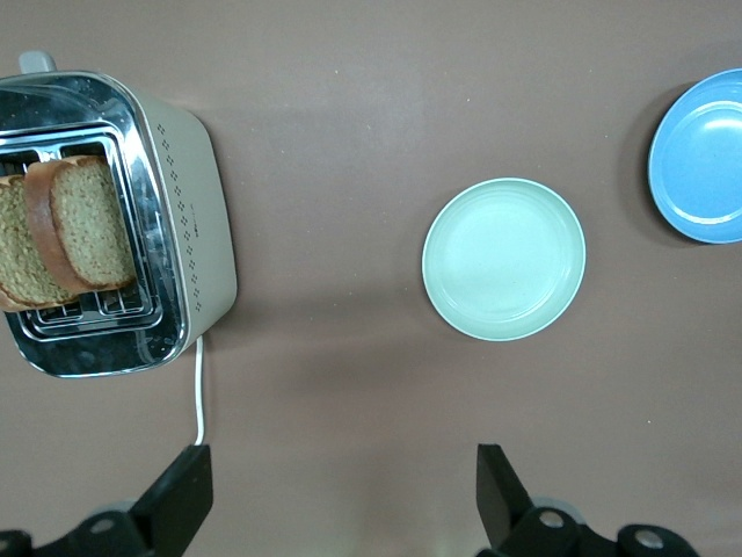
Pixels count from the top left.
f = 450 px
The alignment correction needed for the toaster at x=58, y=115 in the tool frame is 23.4 cm left and 17.5 cm up.
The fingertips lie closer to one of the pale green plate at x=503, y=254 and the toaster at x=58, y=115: the toaster.
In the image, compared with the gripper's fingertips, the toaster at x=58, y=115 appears higher.
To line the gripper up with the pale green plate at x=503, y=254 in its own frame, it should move 16.9 cm right and 6.3 cm up.
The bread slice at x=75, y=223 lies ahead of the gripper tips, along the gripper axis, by 17.8 cm.
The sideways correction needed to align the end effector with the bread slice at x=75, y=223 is 21.4 cm left.
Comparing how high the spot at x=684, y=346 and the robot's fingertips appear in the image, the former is higher.
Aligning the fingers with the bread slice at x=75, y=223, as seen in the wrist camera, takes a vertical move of 9.2 cm up.
